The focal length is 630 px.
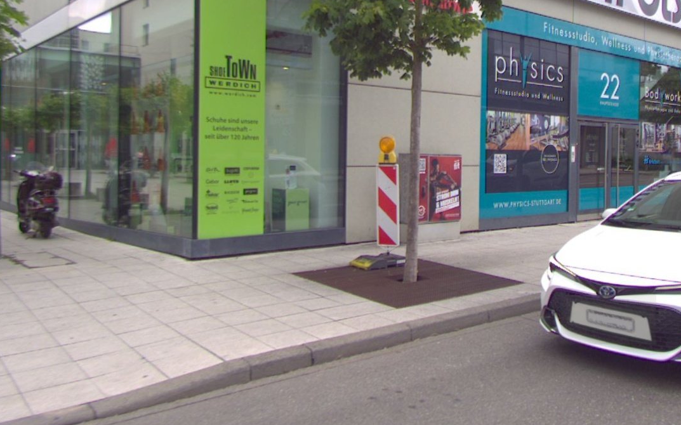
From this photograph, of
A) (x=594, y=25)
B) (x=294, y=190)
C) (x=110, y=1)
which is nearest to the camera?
(x=294, y=190)

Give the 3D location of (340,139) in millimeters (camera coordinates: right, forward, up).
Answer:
(8, 9920, 1111)

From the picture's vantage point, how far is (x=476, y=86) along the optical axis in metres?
11.1

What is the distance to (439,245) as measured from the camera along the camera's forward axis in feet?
31.9

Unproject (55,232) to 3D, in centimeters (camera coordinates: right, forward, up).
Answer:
(-518, 1223, -32)

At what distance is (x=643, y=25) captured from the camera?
1426cm

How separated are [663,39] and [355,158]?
994 cm

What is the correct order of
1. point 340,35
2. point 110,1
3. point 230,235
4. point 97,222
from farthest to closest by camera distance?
point 97,222
point 110,1
point 230,235
point 340,35

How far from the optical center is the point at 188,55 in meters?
8.46

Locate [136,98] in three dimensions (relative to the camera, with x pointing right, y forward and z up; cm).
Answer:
(-529, 1684, 287)

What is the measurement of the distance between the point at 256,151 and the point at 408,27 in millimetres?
2890

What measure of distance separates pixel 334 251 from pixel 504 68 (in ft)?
16.6

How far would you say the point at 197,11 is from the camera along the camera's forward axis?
810cm

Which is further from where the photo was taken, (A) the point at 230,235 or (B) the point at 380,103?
(B) the point at 380,103

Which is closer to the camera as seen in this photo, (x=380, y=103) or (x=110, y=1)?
(x=380, y=103)

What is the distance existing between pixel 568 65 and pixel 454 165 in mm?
4219

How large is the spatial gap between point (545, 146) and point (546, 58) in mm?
1718

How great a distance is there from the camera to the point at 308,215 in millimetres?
10094

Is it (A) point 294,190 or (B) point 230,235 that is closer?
(B) point 230,235

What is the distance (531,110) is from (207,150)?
267 inches

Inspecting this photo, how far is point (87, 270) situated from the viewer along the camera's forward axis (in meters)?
7.73

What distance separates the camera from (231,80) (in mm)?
8445

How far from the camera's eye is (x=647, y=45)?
14.4m
